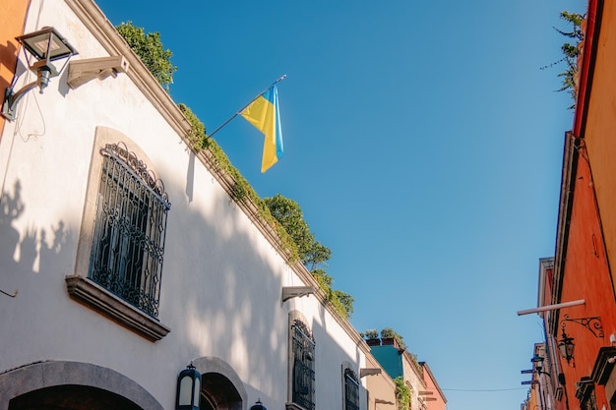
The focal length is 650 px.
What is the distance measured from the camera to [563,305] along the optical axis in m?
10.8

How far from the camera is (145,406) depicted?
702cm

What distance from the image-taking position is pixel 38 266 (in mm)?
5785

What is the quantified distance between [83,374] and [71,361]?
0.18 metres

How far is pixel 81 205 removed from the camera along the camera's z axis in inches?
255

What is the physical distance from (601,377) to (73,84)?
7871 mm

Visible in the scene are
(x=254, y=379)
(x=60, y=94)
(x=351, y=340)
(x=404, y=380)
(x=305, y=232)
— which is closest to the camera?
(x=60, y=94)

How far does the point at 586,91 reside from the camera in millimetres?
7613

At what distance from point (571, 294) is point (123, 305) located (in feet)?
28.8

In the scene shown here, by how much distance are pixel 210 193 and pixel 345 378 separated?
8.78 metres

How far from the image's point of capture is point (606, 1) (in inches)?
250

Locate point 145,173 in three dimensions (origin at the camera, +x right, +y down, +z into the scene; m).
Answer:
(-1.96, -0.38, 7.82)

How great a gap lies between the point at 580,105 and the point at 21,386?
22.7 ft

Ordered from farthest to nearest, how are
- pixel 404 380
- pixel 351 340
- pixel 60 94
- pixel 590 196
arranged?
pixel 404 380
pixel 351 340
pixel 590 196
pixel 60 94

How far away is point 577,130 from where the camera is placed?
28.2 ft

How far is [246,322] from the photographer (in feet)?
33.9

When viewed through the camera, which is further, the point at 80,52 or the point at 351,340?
the point at 351,340

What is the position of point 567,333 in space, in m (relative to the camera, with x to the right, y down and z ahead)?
(5.54, 2.76, 13.86)

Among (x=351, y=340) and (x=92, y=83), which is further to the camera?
(x=351, y=340)

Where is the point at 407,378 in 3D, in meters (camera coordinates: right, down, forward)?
(4.43, 7.68, 28.73)

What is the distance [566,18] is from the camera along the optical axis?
30.2 ft

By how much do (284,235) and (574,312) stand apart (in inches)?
221

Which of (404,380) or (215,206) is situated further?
(404,380)
